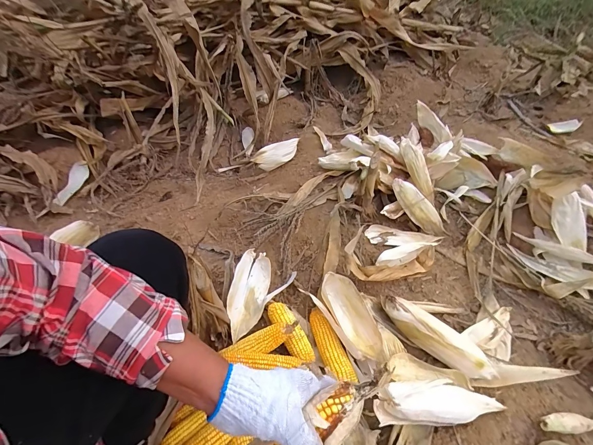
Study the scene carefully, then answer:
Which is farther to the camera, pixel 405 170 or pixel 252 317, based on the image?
pixel 405 170

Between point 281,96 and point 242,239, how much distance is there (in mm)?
857

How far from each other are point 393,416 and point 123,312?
0.503m

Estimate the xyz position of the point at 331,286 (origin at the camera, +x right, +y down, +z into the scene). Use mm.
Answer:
(89, 164, 758)

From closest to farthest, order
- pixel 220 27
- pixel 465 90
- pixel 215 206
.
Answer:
pixel 215 206 < pixel 220 27 < pixel 465 90

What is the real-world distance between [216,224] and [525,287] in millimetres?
898

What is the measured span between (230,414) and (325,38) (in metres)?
1.456

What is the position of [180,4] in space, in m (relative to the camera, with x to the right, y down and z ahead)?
(-0.438, -0.819, 1.109)

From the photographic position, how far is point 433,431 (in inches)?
22.06

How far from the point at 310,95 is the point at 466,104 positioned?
27.65 inches

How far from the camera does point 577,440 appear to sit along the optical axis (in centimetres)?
58.1

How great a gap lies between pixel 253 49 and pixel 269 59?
124 mm

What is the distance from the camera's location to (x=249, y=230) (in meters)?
0.838

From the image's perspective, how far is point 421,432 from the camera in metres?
0.556

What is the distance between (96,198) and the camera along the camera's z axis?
1014 mm

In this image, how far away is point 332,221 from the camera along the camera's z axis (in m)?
0.824

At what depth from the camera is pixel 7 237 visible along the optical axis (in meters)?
0.261

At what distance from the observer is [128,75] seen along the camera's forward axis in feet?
3.507

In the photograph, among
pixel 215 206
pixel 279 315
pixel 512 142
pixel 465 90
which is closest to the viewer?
pixel 279 315

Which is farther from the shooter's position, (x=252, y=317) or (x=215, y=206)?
(x=215, y=206)

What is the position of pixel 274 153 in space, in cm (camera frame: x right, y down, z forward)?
(-7.8, -24.3, 103.5)

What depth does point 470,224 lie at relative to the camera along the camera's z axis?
0.955m

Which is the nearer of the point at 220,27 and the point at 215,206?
the point at 215,206
